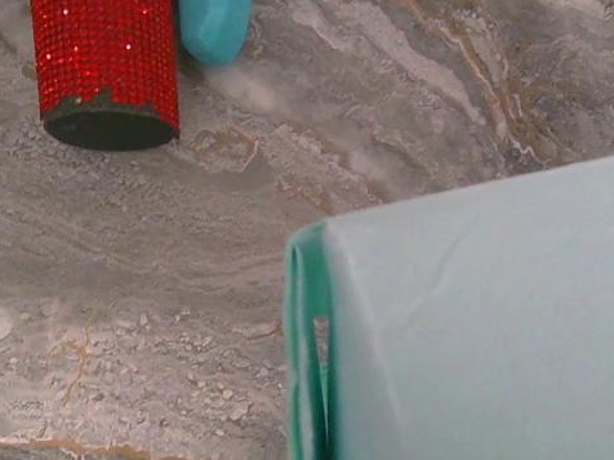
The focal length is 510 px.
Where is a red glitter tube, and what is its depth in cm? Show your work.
Position in the image: (106, 39)
Edges: (36, 70), (176, 64)
Size in the image = sqrt((176 - 36)^2 + (70 - 64)^2) = 140 px
True size: about 3.8 cm
Depth = focal length * true size / size in the image = 510 * 3.8 / 140 = 13.8 cm
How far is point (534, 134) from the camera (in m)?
0.216
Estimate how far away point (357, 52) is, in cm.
19.6
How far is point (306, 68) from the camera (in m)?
0.190
